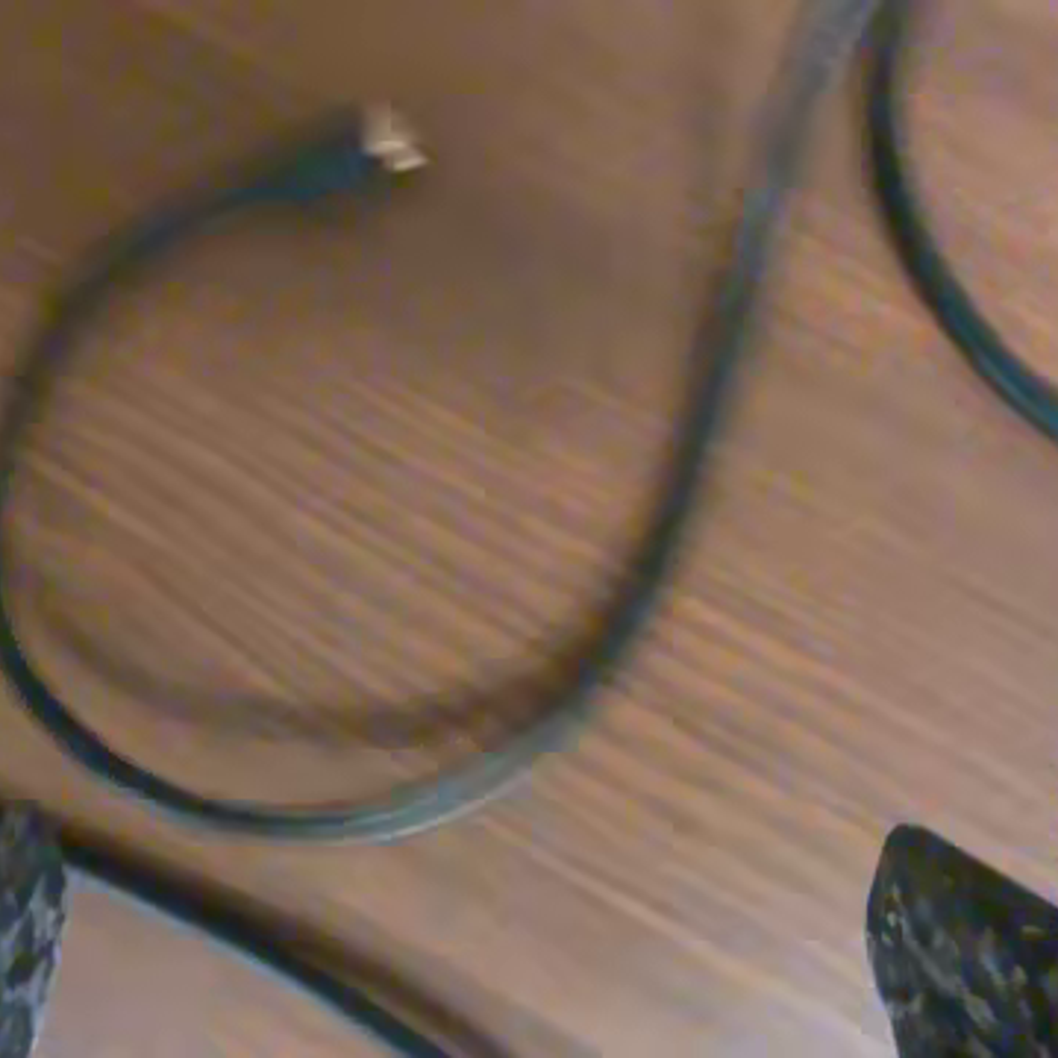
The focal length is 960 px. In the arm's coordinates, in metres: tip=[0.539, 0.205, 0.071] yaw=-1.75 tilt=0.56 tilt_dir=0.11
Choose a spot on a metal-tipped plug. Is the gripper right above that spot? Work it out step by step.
Metal-tipped plug: pixel (383, 139)
Where the gripper would land: (558, 753)
Error right in the picture ≈ -0.034 m
Error up in the picture ≈ 0.116 m
Picture right, in the arm's axes = (cos(yaw), sin(yaw)) = (cos(-1.75), sin(-1.75)) = (-0.178, -0.984)
Picture up, in the arm's axes = (-sin(yaw), cos(yaw)) = (0.984, -0.178)
Move = error right × picture right + error up × picture up = -0.034 × (-0.178, -0.984) + 0.116 × (0.984, -0.178) = (0.120, 0.013) m
Goal = tip + move = (0.539, 0.205) + (0.120, 0.013) = (0.659, 0.218) m
Distance to move = √(0.120² + 0.013²) = 0.121 m
Lined up (within 0.02 m)? 0.121 ≥ 0.02, so no
